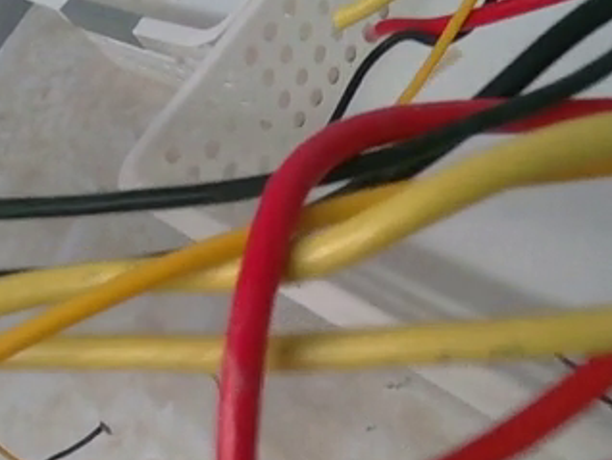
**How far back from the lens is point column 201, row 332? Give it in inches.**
14.8 in

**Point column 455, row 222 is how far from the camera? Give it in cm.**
34.0 cm

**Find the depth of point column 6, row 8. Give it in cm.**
72.4 cm

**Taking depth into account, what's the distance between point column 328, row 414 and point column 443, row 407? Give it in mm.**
51 mm

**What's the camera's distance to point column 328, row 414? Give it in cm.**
31.7 cm

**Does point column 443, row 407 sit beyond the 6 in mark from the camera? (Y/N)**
Y

